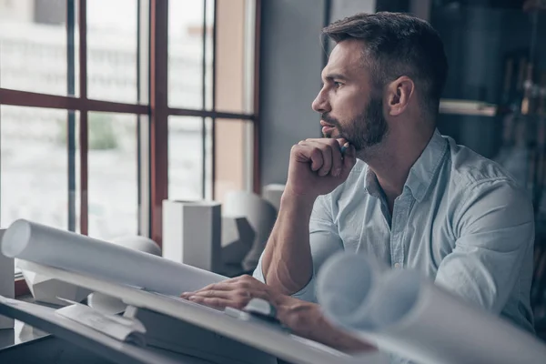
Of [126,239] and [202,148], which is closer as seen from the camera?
[126,239]

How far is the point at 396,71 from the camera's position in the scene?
4.54 feet

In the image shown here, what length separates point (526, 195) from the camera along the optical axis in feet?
3.82

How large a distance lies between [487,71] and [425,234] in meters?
2.07

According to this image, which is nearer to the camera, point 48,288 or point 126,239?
point 48,288

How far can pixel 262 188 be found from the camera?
286 cm

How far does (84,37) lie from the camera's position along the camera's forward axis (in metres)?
1.71

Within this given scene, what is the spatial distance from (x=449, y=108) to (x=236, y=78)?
107 centimetres

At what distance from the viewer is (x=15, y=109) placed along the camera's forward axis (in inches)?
60.7

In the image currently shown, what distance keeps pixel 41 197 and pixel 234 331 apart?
1.29 meters

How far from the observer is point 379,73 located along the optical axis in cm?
138

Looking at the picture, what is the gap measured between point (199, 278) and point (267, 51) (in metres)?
2.03

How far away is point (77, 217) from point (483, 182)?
46.4 inches

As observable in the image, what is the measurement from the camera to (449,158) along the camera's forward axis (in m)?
1.33

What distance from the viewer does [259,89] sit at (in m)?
2.81

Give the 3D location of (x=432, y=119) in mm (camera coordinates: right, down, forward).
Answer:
(390, -152, 1435)

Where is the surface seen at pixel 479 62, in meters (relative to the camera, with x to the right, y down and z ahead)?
(1.06, -0.62, 3.03)

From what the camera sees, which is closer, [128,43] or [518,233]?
[518,233]

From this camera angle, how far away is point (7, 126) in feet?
5.04

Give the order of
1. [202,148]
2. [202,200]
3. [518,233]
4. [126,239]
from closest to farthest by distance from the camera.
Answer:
[518,233] → [126,239] → [202,200] → [202,148]

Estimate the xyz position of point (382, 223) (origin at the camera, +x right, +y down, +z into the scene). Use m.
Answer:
(0.26, 0.10, 1.37)

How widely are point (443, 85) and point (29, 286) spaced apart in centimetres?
111

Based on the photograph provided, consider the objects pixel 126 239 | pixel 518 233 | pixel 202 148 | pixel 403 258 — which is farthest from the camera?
pixel 202 148
